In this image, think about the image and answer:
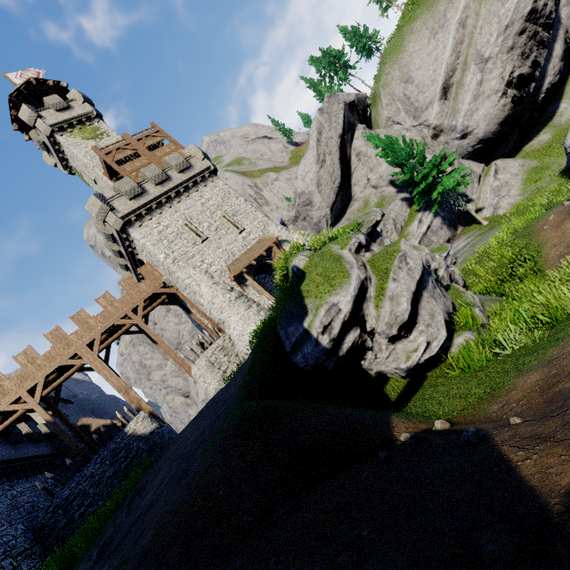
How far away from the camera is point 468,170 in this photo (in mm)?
29891

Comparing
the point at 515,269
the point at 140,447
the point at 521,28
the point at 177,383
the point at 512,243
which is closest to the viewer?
the point at 515,269

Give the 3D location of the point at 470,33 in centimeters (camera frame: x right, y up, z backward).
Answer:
(1814, 2458, -2784)

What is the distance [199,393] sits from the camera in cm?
5328

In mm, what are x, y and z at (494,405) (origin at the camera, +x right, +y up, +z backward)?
(4079, -2347, -5543)

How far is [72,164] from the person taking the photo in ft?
102

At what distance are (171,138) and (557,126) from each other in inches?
1558

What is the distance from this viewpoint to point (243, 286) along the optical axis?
2289 cm

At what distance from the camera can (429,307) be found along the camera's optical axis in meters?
8.22

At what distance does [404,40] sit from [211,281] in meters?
35.4

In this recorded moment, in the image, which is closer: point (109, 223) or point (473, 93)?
point (109, 223)

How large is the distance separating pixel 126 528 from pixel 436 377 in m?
9.19

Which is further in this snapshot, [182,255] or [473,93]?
[473,93]

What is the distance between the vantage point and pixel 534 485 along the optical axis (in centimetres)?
273

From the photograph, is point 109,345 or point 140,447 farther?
point 109,345

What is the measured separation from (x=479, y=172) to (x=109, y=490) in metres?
41.4

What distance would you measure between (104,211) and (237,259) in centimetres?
1079

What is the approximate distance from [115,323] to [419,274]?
2232 cm

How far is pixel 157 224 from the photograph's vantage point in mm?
23438

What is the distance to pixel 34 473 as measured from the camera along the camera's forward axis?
65.8 feet

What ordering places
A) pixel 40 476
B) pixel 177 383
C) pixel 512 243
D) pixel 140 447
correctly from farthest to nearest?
pixel 177 383, pixel 40 476, pixel 140 447, pixel 512 243

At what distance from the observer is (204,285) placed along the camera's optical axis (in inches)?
863

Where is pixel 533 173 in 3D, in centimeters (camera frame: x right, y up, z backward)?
(2417, 1085, -2767)
